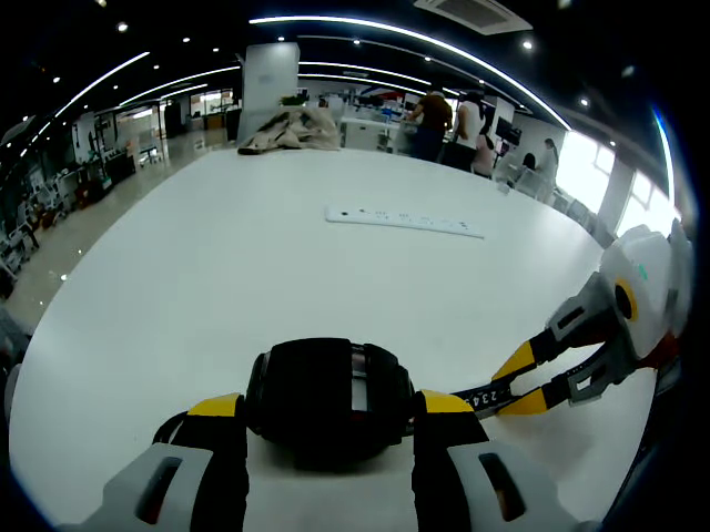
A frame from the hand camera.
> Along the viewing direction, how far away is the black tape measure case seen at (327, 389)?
I'd estimate 7.7 cm.
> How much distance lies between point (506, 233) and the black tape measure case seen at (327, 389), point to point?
Around 53.0 cm, point to point.
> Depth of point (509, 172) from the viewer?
240.9 cm from the camera.
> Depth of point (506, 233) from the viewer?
It's roughly 42.2 cm from the lens.
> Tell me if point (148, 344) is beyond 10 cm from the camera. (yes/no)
Yes.
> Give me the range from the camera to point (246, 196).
That's 39.1 cm.
